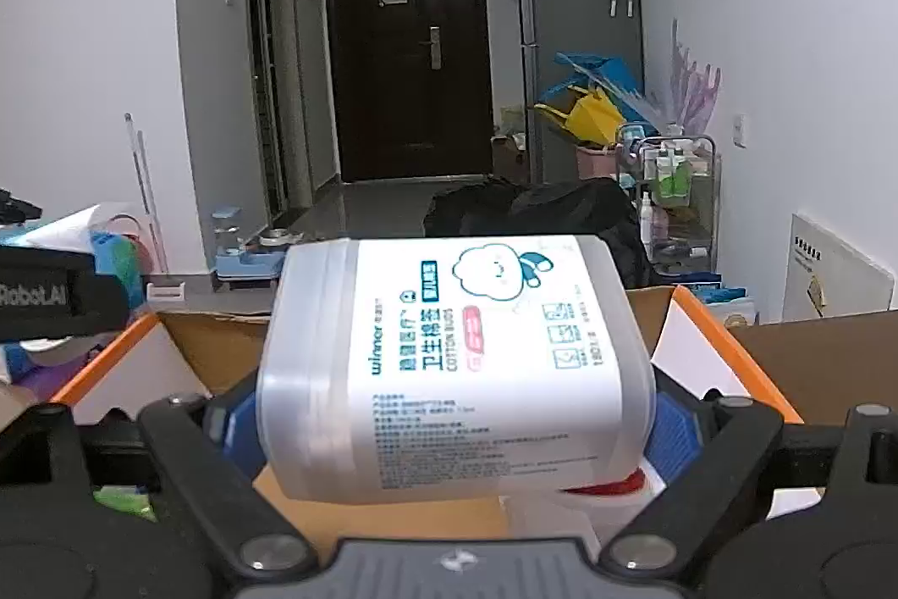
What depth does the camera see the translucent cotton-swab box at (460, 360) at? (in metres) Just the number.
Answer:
0.12
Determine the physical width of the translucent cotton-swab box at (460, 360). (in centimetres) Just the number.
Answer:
7
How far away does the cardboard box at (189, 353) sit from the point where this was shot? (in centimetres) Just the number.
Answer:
37
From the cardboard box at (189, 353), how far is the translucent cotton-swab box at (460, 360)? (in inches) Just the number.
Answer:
12
